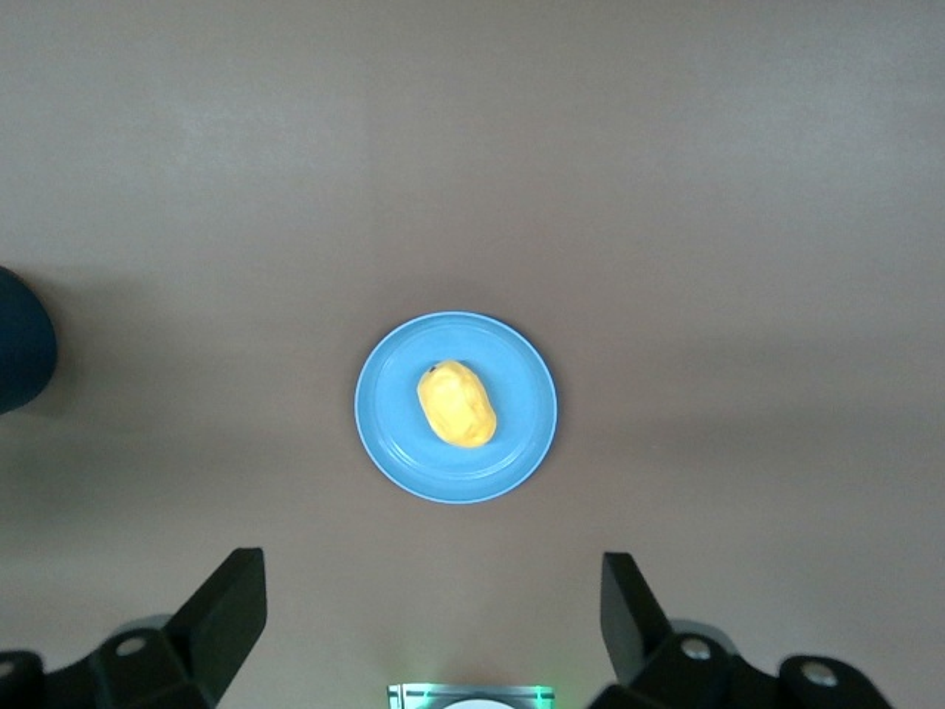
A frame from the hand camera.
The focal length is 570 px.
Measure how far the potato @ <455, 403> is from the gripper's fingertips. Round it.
36 cm
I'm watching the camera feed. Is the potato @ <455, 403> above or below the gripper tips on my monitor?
above
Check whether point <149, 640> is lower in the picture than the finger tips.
yes
